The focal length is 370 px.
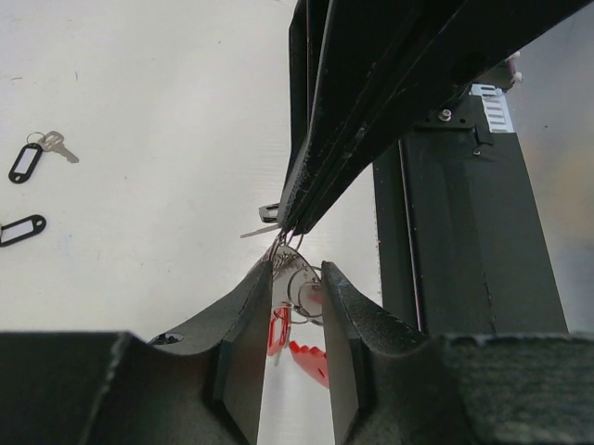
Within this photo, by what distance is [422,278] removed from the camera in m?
0.34

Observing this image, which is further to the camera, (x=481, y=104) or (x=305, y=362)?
(x=481, y=104)

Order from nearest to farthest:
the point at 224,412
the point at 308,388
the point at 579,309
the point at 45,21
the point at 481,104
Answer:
the point at 224,412 → the point at 308,388 → the point at 579,309 → the point at 481,104 → the point at 45,21

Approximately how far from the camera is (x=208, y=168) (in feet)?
1.26

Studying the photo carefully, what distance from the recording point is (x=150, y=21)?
0.46m

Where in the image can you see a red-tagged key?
[277, 329]

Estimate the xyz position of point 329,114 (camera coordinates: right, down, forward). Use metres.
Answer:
(0.008, -0.032, 0.102)

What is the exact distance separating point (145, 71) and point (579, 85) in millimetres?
529

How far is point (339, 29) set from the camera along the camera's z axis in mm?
84

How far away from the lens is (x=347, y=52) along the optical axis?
0.289 ft

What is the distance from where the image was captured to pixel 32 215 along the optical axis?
353 mm

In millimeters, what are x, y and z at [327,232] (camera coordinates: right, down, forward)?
(28, 4, 361)

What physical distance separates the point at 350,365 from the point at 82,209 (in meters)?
0.37

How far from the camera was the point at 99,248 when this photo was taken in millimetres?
345

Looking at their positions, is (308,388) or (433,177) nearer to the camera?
(308,388)

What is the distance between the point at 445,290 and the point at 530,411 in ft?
1.10

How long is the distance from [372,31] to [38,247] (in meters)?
0.38

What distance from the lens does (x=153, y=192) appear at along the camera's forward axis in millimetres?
370
